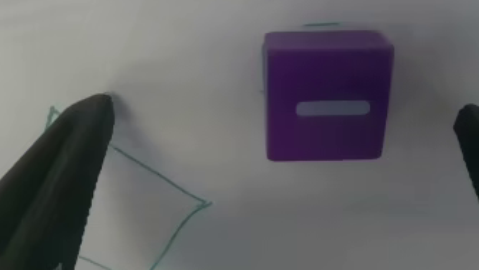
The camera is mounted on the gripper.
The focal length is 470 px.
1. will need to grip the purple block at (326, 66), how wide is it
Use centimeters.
It's about 2.9 cm across.
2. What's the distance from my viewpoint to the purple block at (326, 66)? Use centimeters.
I'd say 10.7 cm.
